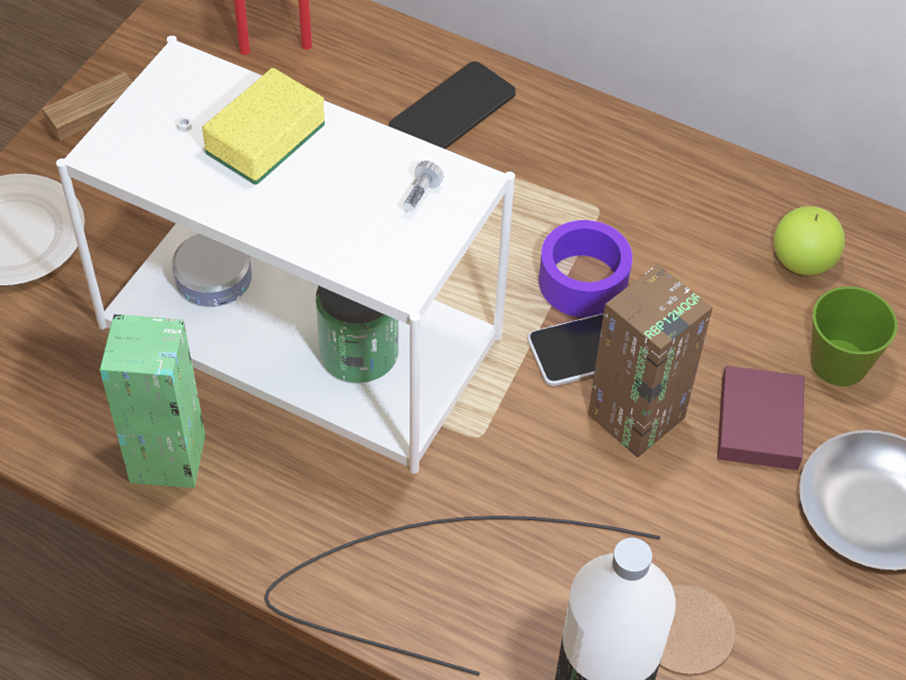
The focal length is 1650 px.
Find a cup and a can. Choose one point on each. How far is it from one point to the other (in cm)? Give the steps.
Cup: pixel (849, 331), depth ≈ 180.1 cm
Can: pixel (210, 271), depth ≈ 178.8 cm
Gap across the image ≈ 70.0 cm
Depth gap = 180.1 − 178.8 = 1.3 cm
Straight-line distance = √(gap across the image² + depth gap²) = √(70.0² + 1.3²) = 70.0 cm
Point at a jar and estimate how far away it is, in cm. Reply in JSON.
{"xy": [355, 338], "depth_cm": 167.7}
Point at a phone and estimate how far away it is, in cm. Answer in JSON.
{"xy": [455, 106], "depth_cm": 200.0}
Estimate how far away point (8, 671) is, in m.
2.225
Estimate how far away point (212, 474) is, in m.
1.700
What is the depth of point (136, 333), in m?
1.549
